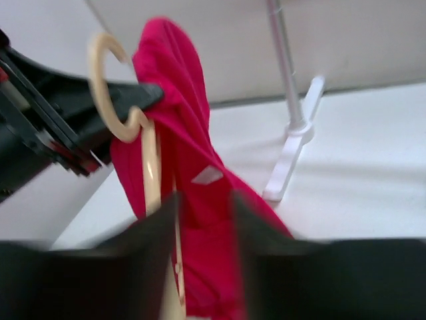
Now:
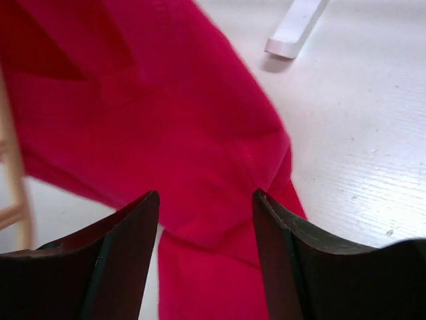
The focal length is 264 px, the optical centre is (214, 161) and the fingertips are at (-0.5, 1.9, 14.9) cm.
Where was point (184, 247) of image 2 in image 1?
out of view
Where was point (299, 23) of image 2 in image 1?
[280, 179]
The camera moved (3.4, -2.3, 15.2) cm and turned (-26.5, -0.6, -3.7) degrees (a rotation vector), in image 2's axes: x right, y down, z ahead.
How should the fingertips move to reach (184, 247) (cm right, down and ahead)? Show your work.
Same point in image 1: out of view, so can't triangulate
Depth by eye ≈ 24.1 cm
Right of the camera = (x - centre x) × depth / focal length = (184 - 214) × 24.1 / 264 = -2.7 cm
Down from the camera = (y - centre y) × depth / focal length = (247 - 161) × 24.1 / 264 = 7.9 cm
From the fingertips = (right, down, depth) - fingertips = (-2.7, 7.9, 24.1) - (-0.5, 1.9, 14.9) = (-2.2, 6.0, 9.2) cm
If I closed now, would that point be between the fingertips? no
